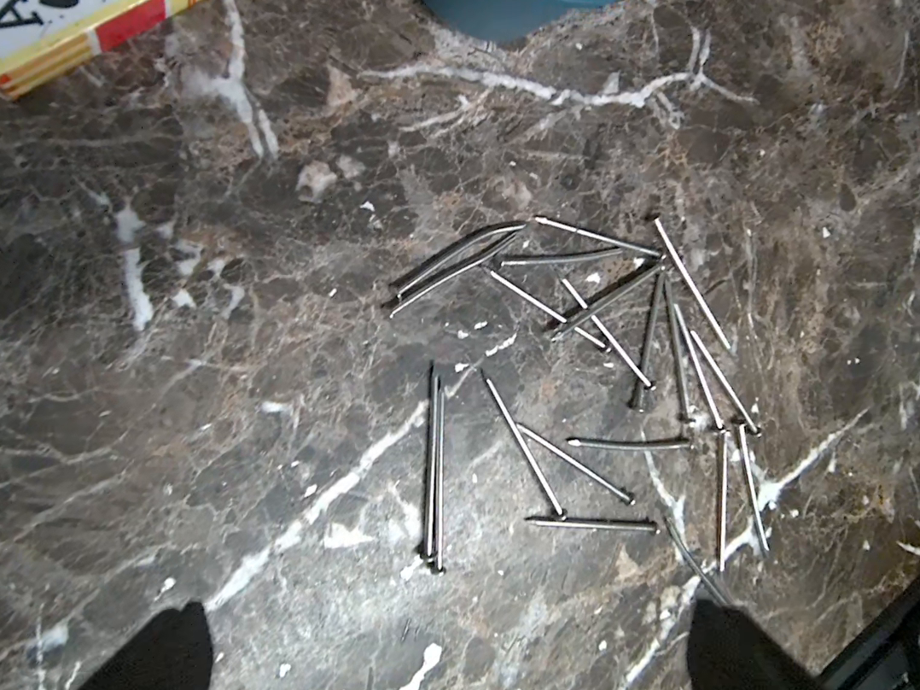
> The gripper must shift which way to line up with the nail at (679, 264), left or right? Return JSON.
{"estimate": "right"}
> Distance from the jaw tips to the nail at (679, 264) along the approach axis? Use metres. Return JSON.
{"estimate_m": 0.212}
